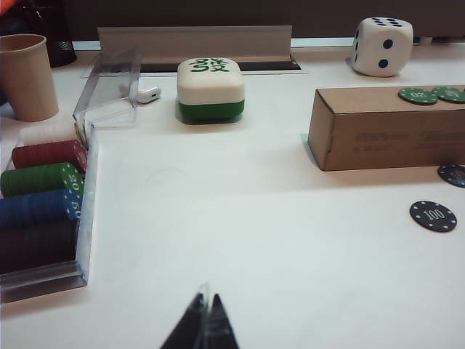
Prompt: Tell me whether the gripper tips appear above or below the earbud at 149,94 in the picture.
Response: below

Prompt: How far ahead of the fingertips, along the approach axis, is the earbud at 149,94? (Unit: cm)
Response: 41.1 centimeters

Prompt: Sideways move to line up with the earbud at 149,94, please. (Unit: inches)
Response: left by 4.9 inches

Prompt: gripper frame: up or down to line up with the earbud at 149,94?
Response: down

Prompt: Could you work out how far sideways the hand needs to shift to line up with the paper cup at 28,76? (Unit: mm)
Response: left by 250 millimeters

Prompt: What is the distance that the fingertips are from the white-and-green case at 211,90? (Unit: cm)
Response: 34.5 centimeters

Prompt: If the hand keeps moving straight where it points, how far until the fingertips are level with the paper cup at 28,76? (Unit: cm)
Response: 34.4 centimeters

